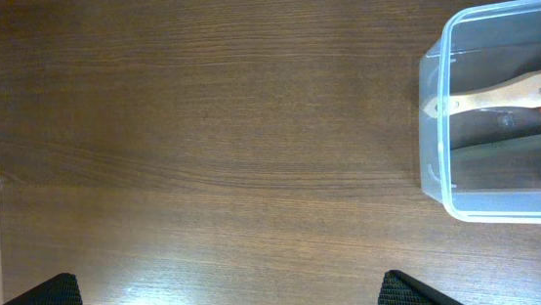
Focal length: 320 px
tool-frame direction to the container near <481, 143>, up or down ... Down.
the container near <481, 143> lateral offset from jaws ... Right 0.283 m.
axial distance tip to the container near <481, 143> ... 0.268 m.
